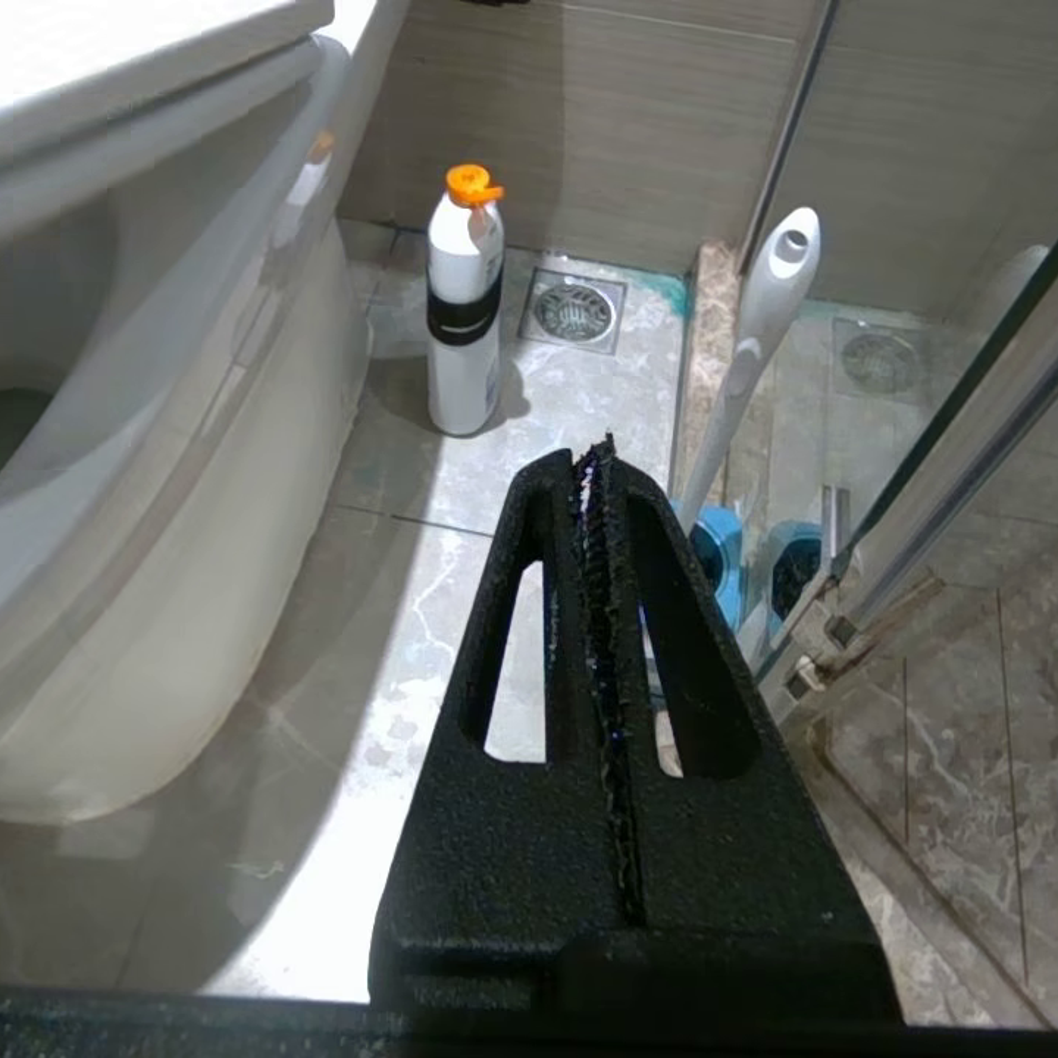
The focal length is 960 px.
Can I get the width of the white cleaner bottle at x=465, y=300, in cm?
6.1 centimeters.

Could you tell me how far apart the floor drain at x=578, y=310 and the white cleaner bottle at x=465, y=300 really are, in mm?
271 millimeters.

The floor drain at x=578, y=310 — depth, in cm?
99.2 centimeters.

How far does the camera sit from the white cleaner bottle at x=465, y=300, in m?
0.751 meters.

